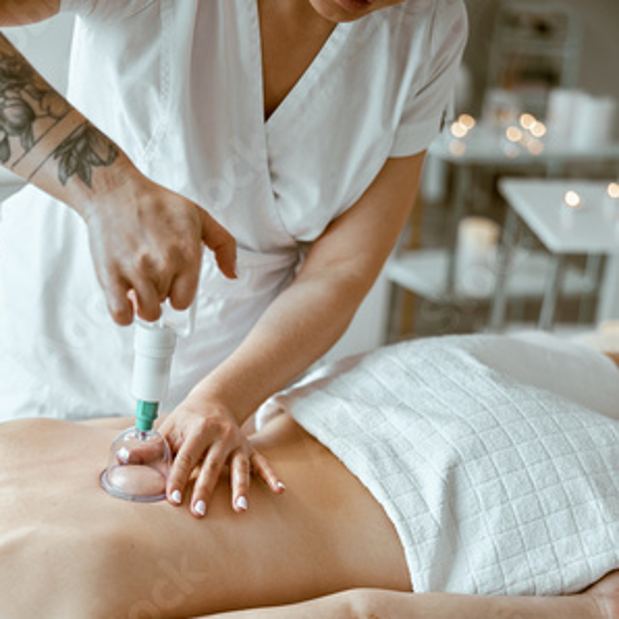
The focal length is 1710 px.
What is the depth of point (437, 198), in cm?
498.5
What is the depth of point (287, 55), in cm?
185.6
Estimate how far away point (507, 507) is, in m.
1.745
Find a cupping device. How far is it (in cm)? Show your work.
Location: (148, 391)
Edges: (131, 499), (165, 304)
Apparent span = sqrt((165 - 131)^2 + (499 - 304)^2) = 198 px
Actual span: about 19.4 cm
Distance from the camera = focal length * actual span / apparent span = 1710 * 19.4 / 198 = 167.5 cm
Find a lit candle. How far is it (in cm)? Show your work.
Location: (476, 254)
Edges: (474, 295), (478, 217)
Apparent span = sqrt((478 - 474)^2 + (295 - 217)^2) = 78 px
Actual span: about 16.6 cm
Distance from the camera = focal length * actual span / apparent span = 1710 * 16.6 / 78 = 363.9 cm
